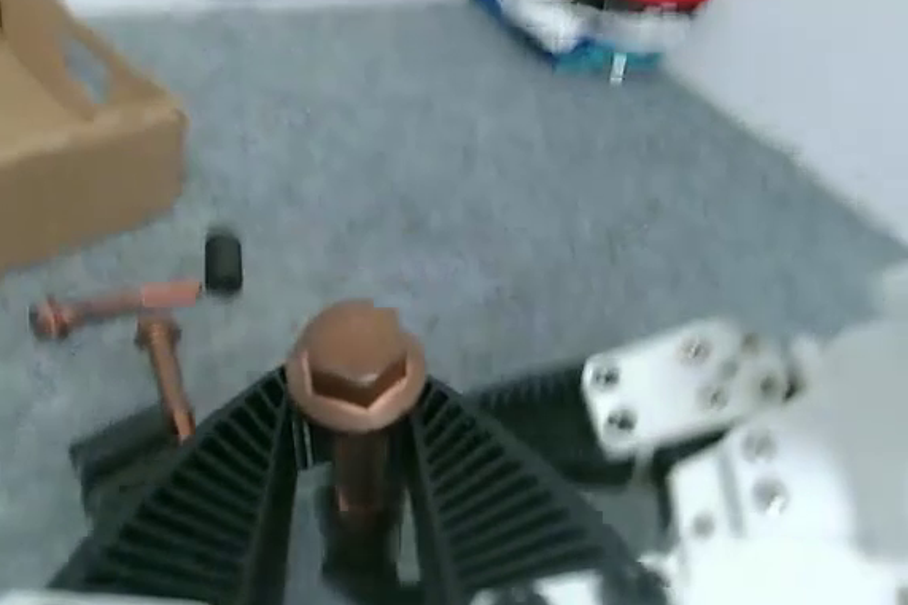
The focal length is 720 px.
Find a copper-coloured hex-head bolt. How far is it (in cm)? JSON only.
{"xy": [355, 366], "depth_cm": 10.2}
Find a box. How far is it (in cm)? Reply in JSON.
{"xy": [37, 145], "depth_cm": 29.8}
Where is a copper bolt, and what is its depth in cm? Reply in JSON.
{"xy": [156, 336], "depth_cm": 31.4}
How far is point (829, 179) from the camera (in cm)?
64.4
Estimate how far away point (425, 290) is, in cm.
40.2
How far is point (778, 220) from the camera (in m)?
0.577
